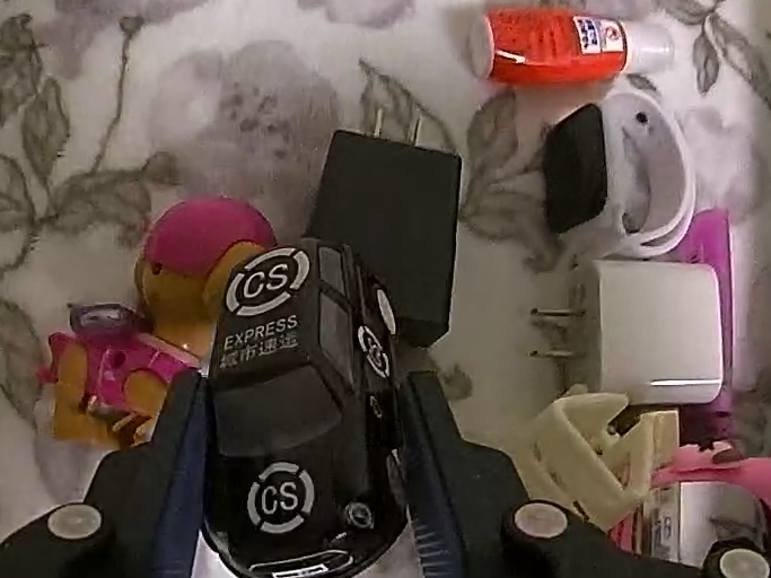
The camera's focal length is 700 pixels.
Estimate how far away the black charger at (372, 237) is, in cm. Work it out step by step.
True size ≈ 4.0 cm
Endpoints: (307, 226), (455, 253)
Size in pixels = √((455 - 307)² + (253 - 226)²) = 150 px
Distance from the camera = focal length · true size / size in pixels = 700 · 4.0 / 150 = 18.7 cm
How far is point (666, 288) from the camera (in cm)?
17.8
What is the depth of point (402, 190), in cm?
18.6
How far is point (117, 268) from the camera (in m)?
0.20
